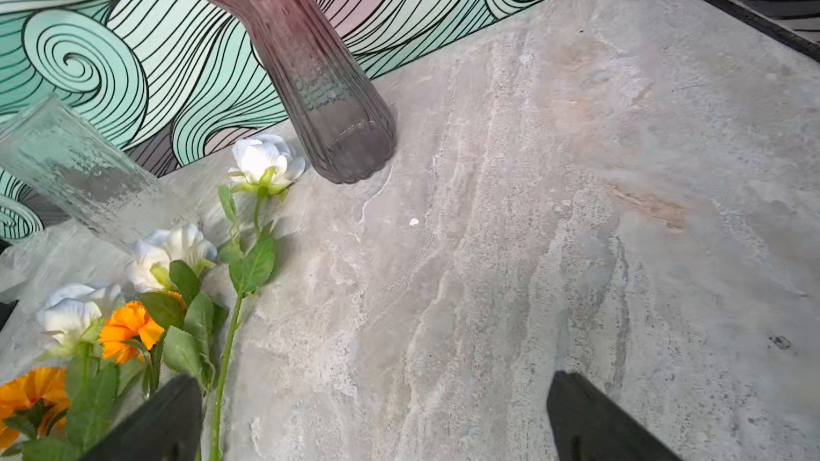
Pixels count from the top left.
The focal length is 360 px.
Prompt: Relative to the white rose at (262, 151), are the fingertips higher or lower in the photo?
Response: lower

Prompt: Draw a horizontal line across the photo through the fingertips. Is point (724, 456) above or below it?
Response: below

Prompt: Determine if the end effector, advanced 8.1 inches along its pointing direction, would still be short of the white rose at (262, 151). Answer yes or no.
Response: yes

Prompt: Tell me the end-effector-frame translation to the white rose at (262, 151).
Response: left by 4.8 inches, down by 2.4 inches, forward by 12.5 inches

